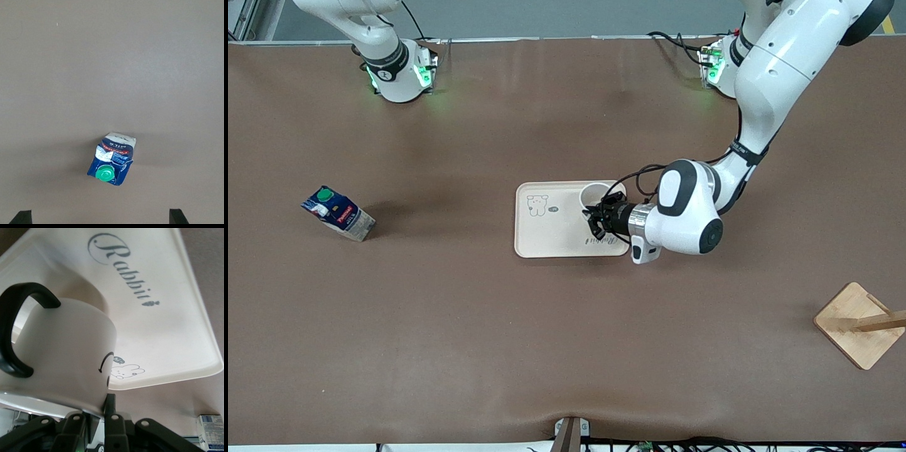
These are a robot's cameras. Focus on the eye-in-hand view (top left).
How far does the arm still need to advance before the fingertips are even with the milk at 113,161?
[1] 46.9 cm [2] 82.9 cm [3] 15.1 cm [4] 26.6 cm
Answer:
[4]
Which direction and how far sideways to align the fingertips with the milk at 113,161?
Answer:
right: 0.9 cm
